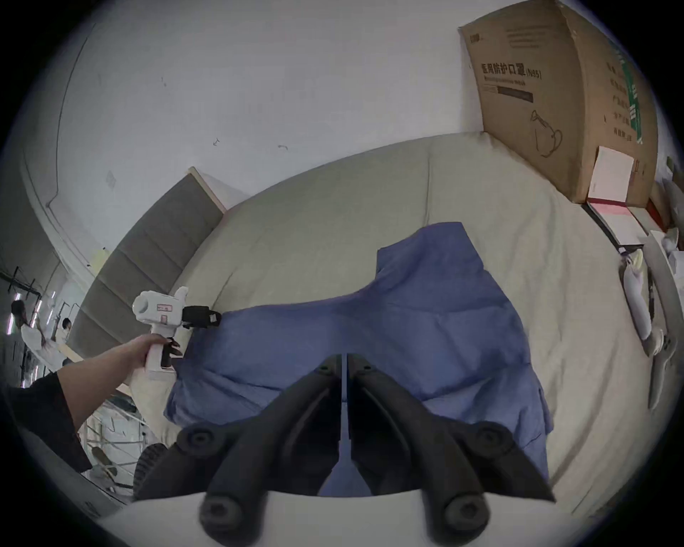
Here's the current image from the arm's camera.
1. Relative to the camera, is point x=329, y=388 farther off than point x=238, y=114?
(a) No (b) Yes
(a)
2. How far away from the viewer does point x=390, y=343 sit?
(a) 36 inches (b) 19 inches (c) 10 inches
(c)
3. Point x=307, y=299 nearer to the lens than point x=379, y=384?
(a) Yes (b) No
(b)
